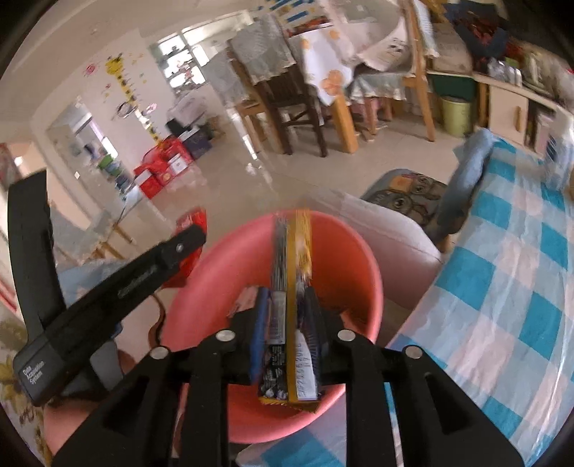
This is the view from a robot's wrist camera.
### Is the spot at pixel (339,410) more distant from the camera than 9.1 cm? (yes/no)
Yes

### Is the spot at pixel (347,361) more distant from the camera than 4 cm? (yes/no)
Yes

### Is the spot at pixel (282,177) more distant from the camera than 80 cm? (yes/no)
Yes

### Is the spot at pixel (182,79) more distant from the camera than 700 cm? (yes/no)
No

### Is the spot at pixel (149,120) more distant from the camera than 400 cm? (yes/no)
No

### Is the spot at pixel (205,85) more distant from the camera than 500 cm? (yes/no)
No

